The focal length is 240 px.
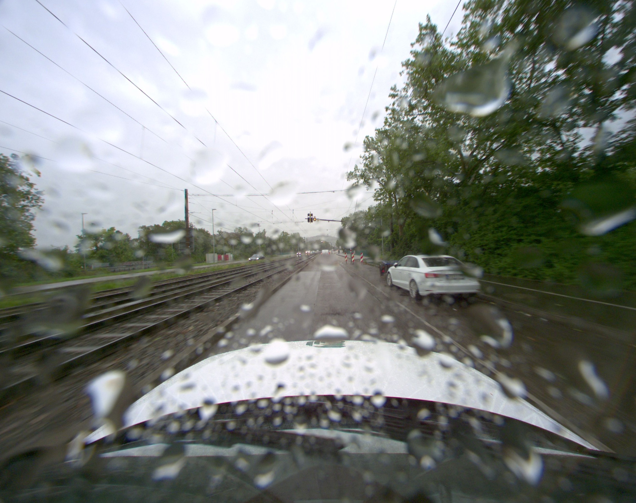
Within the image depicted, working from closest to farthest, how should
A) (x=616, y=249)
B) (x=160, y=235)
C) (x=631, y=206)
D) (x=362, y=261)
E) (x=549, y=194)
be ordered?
1. (x=616, y=249)
2. (x=631, y=206)
3. (x=549, y=194)
4. (x=362, y=261)
5. (x=160, y=235)

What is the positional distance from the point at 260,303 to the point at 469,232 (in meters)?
13.0

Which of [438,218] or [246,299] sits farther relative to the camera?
[438,218]

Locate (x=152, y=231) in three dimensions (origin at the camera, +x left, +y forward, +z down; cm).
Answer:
(3922, 5473, -411)

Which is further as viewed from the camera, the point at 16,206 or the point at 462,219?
the point at 16,206

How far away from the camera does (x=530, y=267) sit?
9.62m

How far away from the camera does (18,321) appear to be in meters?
5.99

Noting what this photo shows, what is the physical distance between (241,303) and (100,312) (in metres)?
3.37

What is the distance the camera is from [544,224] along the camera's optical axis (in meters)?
10.6

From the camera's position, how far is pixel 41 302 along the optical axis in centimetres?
771

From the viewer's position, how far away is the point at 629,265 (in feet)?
23.4

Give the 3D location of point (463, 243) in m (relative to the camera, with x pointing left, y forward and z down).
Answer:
(-8.51, 14.41, -0.38)

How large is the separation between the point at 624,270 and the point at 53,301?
18.0m

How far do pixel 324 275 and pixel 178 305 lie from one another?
8374 millimetres

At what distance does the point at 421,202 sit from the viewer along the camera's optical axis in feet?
72.6

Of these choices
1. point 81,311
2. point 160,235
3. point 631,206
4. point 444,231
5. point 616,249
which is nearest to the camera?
point 81,311

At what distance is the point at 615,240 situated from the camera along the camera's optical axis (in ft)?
24.6

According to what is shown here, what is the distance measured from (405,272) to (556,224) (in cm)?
771

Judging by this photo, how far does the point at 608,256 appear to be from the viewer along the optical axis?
750 cm

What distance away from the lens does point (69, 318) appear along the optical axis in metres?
6.03

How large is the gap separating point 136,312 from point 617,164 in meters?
17.8

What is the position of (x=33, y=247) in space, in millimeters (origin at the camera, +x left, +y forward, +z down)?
(29757, 24517, -215)
